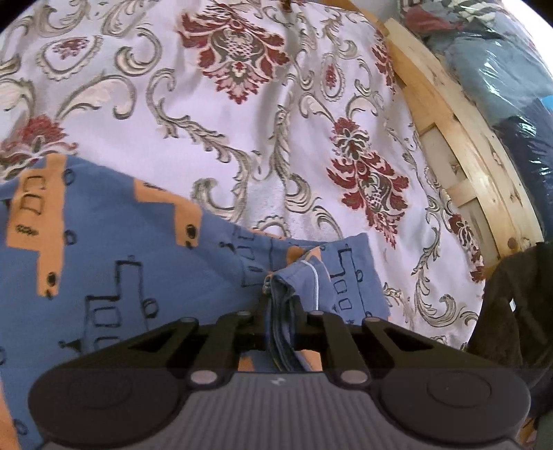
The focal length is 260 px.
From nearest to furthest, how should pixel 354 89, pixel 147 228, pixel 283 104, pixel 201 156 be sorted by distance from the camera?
1. pixel 147 228
2. pixel 201 156
3. pixel 283 104
4. pixel 354 89

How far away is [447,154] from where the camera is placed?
472mm

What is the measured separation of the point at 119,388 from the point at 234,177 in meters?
0.180

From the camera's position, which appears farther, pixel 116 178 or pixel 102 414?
pixel 116 178

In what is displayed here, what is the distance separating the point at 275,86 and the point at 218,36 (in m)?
0.097

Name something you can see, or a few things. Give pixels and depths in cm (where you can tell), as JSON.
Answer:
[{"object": "white bedspread", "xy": [221, 114], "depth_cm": 23.7}, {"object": "dark garment", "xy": [512, 312]}, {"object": "thin white cord", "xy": [316, 287]}]

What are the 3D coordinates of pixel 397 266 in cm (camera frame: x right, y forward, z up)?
(16.0, 32.0, -3.6)

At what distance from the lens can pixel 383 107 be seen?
1.276 ft

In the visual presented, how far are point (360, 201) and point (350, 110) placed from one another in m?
0.157

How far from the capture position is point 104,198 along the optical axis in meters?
0.128

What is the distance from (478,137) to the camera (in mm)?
410

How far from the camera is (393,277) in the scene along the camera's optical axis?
0.303 metres

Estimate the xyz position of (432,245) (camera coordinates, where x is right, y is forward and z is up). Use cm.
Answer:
(23.1, 34.0, -0.9)

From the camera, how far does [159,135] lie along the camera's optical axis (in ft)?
0.621

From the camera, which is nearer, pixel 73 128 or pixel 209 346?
pixel 209 346

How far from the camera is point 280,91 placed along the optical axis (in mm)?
268

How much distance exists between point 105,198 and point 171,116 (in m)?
0.115

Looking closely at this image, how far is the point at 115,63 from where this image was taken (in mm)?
147
